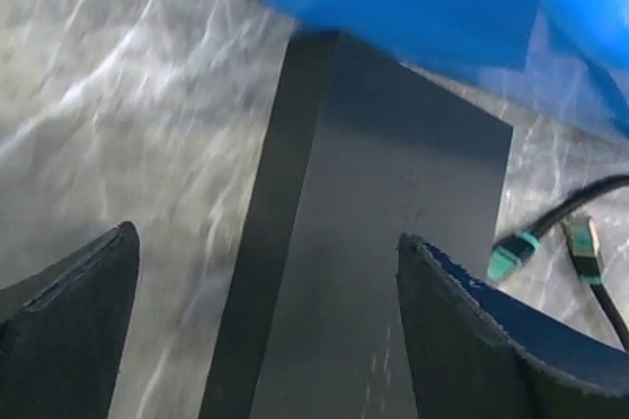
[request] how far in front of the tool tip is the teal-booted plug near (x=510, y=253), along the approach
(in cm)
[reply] Estimated 6.6 centimeters.
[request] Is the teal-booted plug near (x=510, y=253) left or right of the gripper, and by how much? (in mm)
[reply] I'd say 103 millimeters right.
